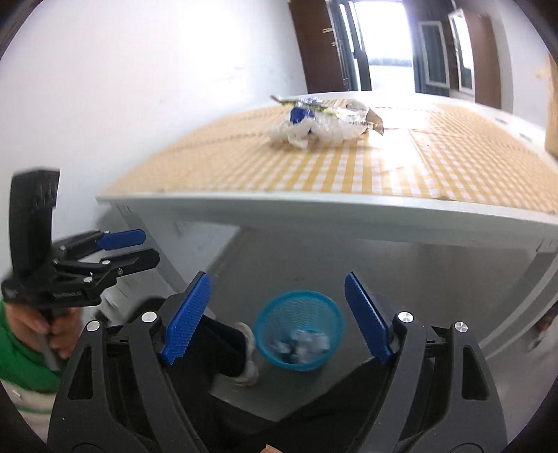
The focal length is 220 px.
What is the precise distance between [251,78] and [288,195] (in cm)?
141.6

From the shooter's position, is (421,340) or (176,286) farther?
(176,286)

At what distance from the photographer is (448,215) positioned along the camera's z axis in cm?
15.6

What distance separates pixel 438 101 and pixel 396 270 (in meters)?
0.842

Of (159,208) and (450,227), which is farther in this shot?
(159,208)

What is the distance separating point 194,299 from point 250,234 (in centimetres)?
127.6

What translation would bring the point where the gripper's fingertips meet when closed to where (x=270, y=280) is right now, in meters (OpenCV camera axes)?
(-0.037, 0.261, 0.915)

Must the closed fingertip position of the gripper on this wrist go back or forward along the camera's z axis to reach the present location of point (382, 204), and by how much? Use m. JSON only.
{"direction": "forward", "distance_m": 0.054}

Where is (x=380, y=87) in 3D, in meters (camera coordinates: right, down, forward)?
(1.694, -2.199, 2.737)

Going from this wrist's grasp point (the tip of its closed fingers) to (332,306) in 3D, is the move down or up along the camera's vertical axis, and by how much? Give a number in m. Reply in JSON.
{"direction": "down", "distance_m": 0.225}

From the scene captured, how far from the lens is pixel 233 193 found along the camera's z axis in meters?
0.259

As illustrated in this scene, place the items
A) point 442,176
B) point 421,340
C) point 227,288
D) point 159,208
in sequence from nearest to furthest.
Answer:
point 421,340 → point 442,176 → point 159,208 → point 227,288

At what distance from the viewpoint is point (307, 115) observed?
0.361 m

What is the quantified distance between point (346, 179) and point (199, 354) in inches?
17.05

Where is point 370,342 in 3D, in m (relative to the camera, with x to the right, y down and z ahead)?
(0.044, 0.058, 0.083)

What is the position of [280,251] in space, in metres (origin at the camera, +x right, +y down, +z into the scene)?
(0.014, 0.170, 1.197)

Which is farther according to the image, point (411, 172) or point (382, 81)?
point (382, 81)

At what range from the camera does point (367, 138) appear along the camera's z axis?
0.331 metres

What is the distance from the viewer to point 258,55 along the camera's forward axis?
126.8 cm

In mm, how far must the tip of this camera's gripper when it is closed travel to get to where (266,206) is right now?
119

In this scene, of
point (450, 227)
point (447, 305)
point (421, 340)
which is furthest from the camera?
point (447, 305)

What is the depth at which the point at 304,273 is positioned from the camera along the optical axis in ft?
3.412

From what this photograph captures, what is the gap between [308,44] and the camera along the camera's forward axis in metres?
1.831

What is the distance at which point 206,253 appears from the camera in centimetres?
107.3

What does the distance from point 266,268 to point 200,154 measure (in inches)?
30.70

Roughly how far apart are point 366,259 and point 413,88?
328.7 cm

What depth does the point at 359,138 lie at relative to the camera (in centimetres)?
33.7
